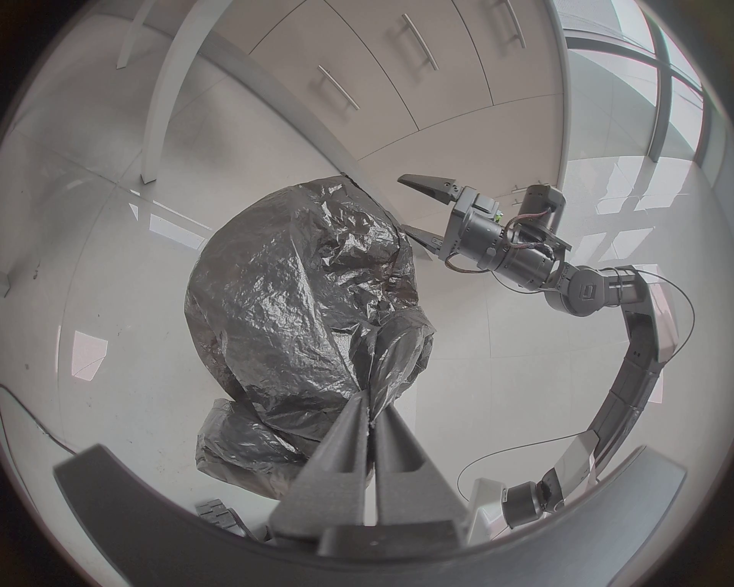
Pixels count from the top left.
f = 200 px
Depth of the spot at pixel 512,302 minus depth of the spot at pixel 208,392? In inches, please. Return JSON. -> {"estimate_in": 23.0}
the spot at pixel 442,173 vs the spot at pixel 442,128, which is further away
Return JSON. -> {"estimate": "spot at pixel 442,173"}
Which one's further back, the spot at pixel 517,317 or the spot at pixel 436,266? Return JSON. -> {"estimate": "spot at pixel 436,266"}
camera to the spot at pixel 371,122 distance pls
In inches, please. Return JSON. -> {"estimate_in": 17.7}
The spot at pixel 442,173 and the spot at pixel 436,266: distance? In inches, please. Return JSON. -> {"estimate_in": 25.4}
How far would I have to move to get from the spot at pixel 371,122 to the spot at pixel 442,128 in a straight line? In inches, please. Return JSON. -> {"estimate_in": 8.0}
Next, the distance between the spot at pixel 512,302 and the spot at pixel 517,317. In inches, please. Return JSON. -> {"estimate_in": 3.0}
